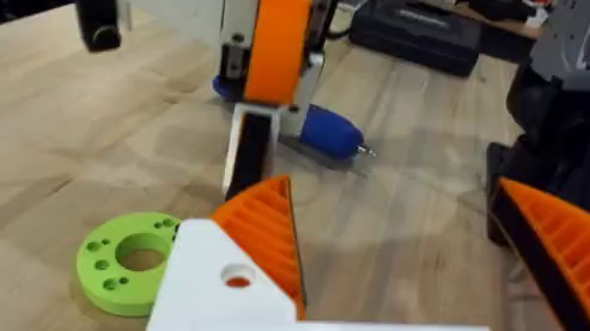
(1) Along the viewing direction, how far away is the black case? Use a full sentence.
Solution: The camera is separated from the black case by 71.2 centimeters.
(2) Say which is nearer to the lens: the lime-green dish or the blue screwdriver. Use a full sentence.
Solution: Between the blue screwdriver and the lime-green dish, the nearer to the camera turns out to be the lime-green dish.
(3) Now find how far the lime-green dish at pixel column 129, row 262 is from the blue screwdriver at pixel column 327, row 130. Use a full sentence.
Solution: Between the blue screwdriver and the lime-green dish, the distance is 23.0 centimeters.
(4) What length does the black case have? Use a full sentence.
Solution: Judging from the image, the black case is about 20.9 centimeters long.
